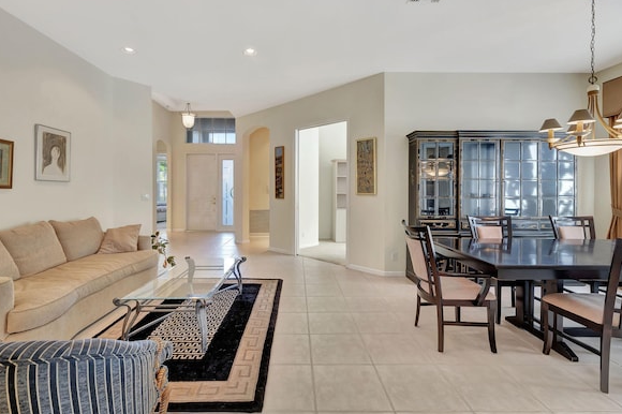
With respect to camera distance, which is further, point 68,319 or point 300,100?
point 300,100

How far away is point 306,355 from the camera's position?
250 centimetres

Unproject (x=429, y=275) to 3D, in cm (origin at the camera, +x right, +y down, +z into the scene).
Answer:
(99, 57, 267)

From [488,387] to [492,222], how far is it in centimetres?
229

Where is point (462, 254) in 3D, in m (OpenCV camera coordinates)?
(1.25, 0.39, 2.65)

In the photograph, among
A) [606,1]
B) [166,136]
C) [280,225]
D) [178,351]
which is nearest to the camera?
[178,351]

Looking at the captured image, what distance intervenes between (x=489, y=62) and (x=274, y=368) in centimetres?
468

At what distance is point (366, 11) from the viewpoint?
3046 millimetres

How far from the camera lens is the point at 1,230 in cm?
305

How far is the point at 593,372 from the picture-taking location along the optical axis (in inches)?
92.4

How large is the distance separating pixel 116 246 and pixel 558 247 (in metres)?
4.84

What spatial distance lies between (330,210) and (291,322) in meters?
5.36

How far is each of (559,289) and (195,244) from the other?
21.8 ft

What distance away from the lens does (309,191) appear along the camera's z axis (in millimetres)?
7175

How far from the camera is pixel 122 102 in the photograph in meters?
4.82

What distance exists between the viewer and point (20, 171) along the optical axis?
129 inches

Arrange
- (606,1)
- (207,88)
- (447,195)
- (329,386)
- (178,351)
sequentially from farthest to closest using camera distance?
(207,88)
(447,195)
(606,1)
(178,351)
(329,386)

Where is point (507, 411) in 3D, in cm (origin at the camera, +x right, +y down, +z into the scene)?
(116, 120, 192)

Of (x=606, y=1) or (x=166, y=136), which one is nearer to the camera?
(x=606, y=1)

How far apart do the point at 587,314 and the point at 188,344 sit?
2979 millimetres

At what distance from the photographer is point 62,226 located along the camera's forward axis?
3518mm

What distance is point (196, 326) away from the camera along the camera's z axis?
2.96 metres

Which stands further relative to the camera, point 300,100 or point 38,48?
point 300,100
